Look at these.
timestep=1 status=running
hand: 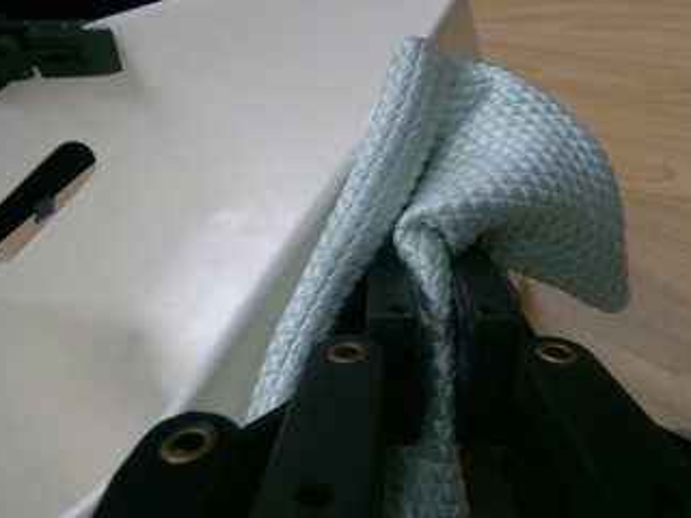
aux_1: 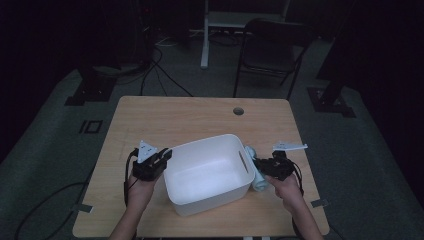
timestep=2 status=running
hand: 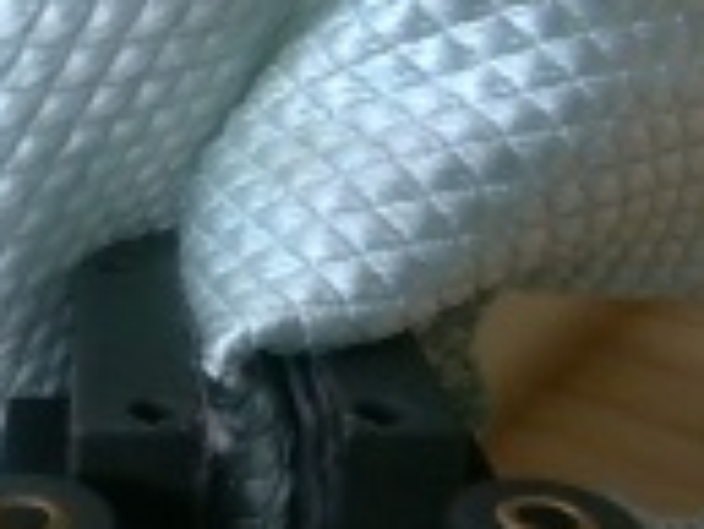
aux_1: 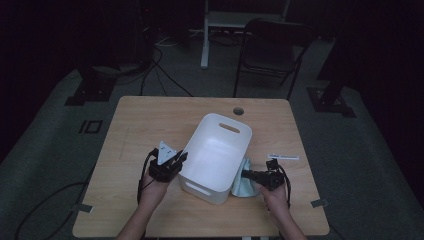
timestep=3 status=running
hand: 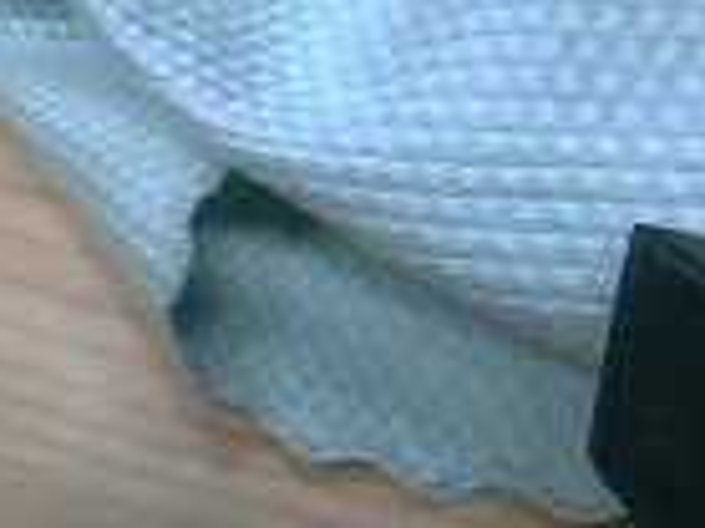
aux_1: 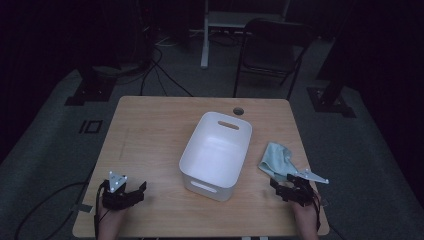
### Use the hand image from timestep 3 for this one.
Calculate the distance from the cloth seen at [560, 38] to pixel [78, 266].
Roughly 0.064 m

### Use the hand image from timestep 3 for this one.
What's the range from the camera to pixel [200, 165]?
Roughly 0.132 m

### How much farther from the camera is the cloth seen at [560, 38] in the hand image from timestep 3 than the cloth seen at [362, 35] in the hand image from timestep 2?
0.032 m

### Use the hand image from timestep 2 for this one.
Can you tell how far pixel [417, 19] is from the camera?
Roughly 0.090 m

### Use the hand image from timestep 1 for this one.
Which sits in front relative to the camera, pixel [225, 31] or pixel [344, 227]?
Pixel [344, 227]

